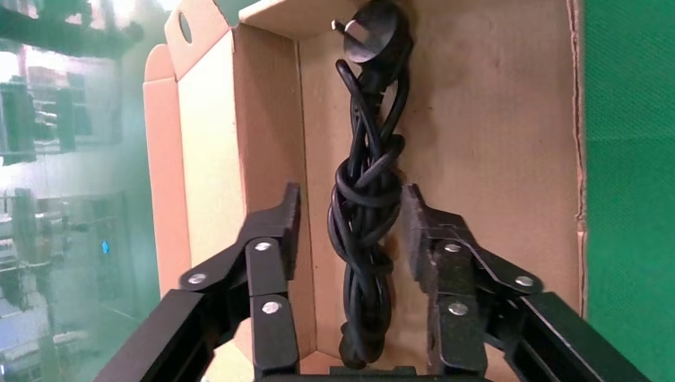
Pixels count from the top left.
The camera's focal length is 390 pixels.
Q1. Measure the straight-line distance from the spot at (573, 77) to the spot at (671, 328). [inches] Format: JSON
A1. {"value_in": 4.4}

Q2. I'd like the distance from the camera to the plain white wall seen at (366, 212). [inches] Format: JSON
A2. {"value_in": null}

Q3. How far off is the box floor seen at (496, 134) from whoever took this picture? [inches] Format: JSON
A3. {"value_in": 7.6}

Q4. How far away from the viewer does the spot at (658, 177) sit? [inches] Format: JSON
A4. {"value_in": 6.3}

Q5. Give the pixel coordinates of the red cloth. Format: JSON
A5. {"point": null}

